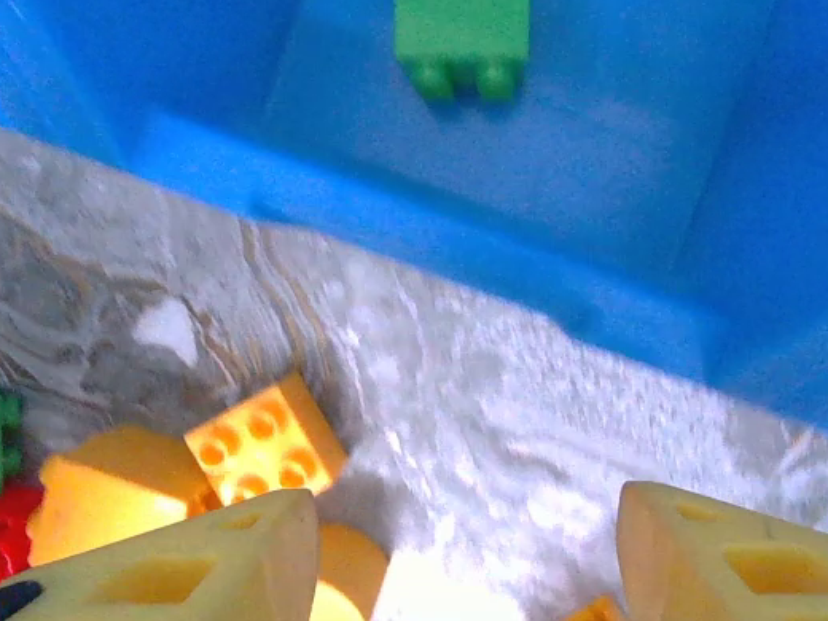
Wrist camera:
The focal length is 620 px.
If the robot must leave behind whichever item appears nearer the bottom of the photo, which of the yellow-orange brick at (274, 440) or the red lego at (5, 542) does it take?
the yellow-orange brick
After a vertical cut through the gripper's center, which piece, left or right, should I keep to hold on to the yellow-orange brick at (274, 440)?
left
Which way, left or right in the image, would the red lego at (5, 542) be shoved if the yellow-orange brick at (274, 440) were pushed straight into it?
left
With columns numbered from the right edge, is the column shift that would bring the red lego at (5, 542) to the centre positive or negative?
negative
